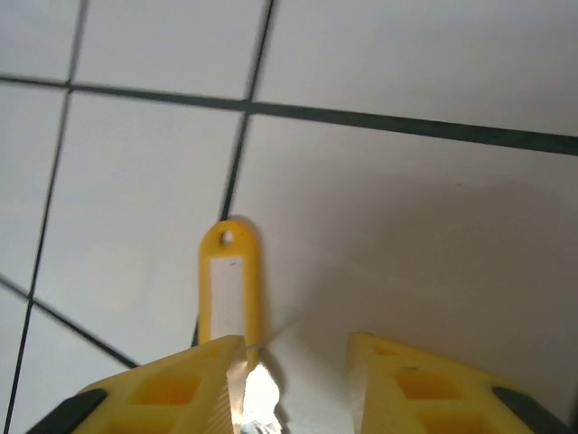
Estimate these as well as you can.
How far is the small key at (257, 390) laterally from where the fingertips are? Roughly is fine.
left by 0.01m
In the picture from the camera on the wrist, what's the up/down difference between the small key at (257, 390) and the gripper's direction line? Roughly is fine.
down by 0.02m
